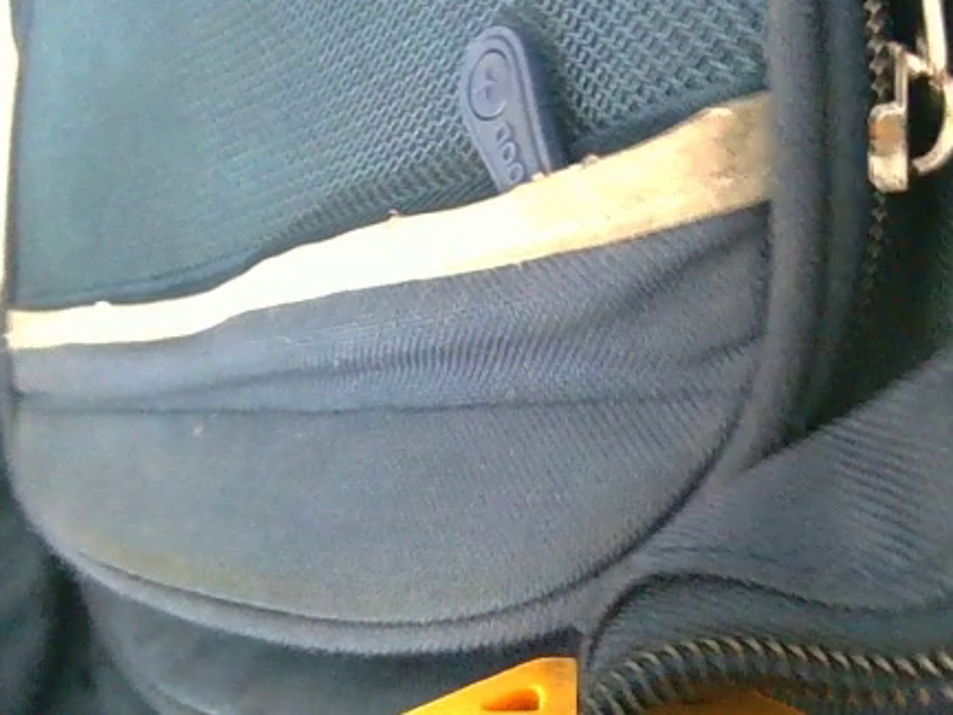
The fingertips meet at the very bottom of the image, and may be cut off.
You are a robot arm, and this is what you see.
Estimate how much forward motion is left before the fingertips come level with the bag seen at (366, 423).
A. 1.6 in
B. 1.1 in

A

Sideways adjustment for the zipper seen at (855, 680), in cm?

Right 2.0 cm.

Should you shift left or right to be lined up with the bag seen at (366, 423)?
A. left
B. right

A

